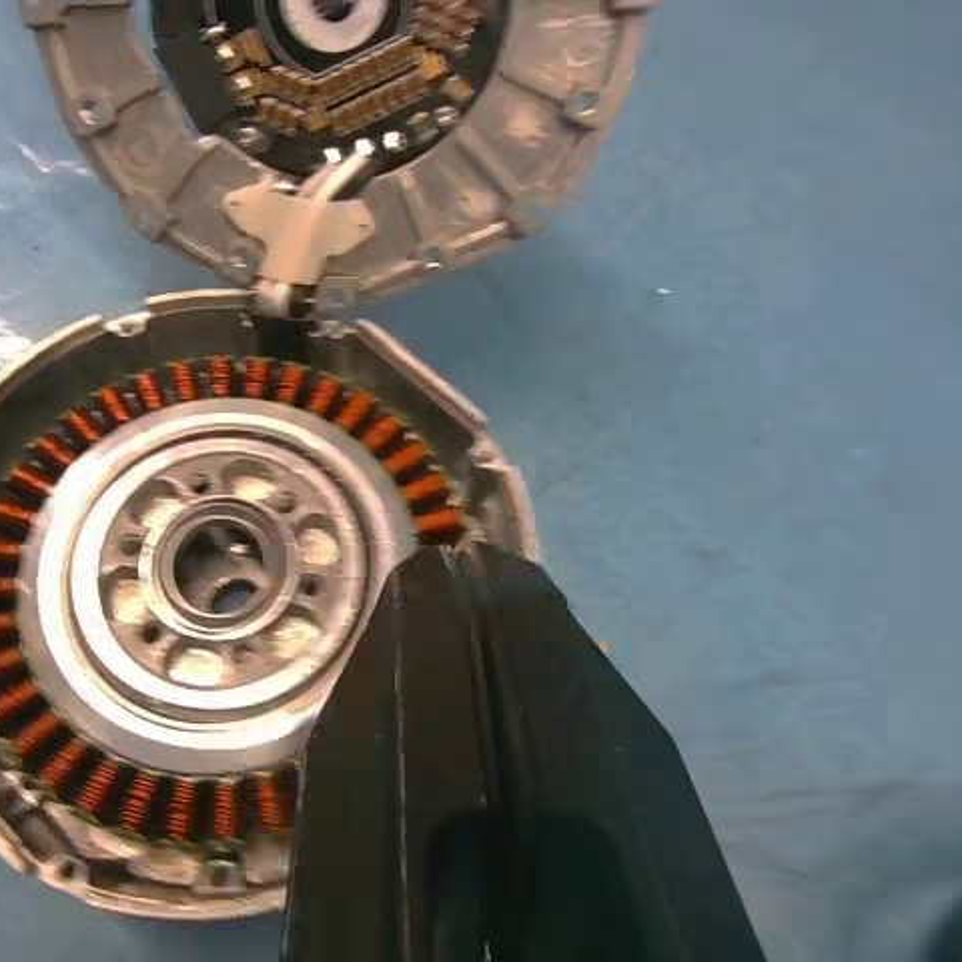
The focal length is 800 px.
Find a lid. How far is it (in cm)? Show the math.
Location: (345, 149)
Edges: (87, 154), (594, 154)
Span in pixels = 594 − 87 = 507 px
Physical span ≈ 8.3 cm
Distance = focal length × physical span / span in pixels = 800 × 8.3 / 507 = 13.1 cm
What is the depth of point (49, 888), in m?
0.131
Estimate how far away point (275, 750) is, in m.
0.122
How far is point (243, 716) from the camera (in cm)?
12.5
